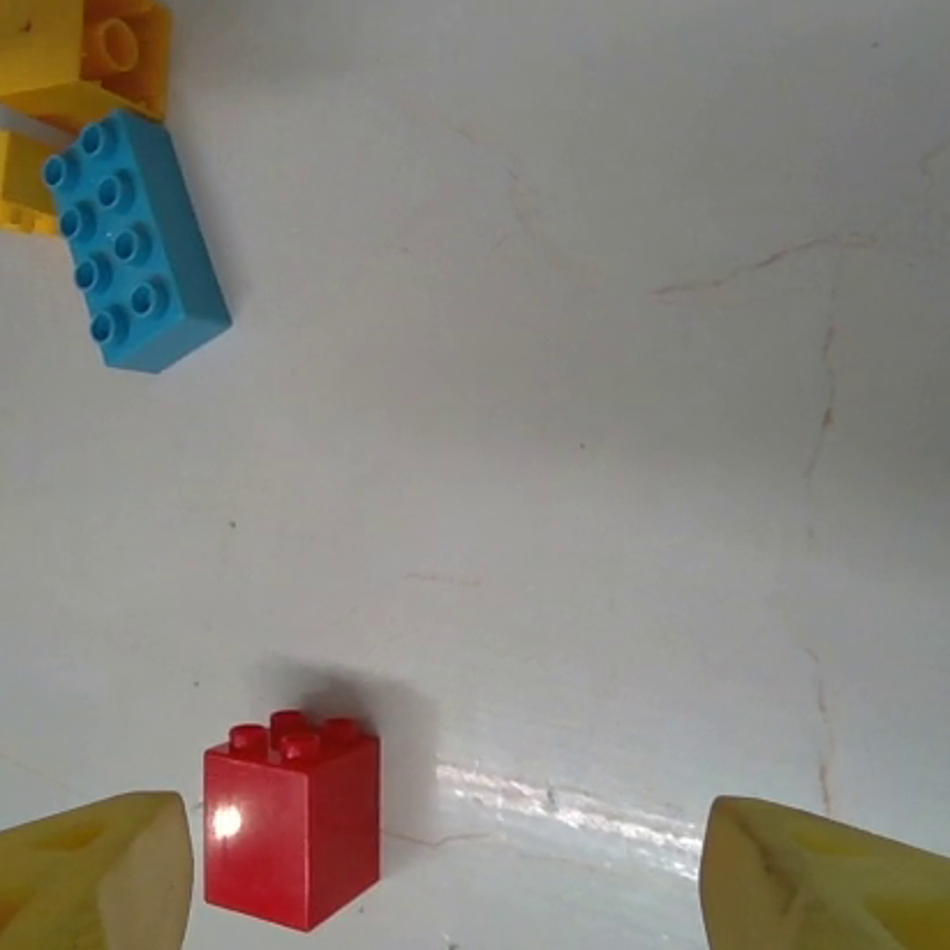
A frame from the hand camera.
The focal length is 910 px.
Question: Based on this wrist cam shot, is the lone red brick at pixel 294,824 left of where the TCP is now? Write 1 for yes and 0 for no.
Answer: 1

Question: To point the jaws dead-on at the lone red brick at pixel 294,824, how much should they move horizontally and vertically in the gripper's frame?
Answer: left by 3.4 cm; down by 8.4 cm

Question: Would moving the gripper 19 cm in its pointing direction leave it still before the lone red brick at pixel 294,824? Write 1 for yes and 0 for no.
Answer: 0

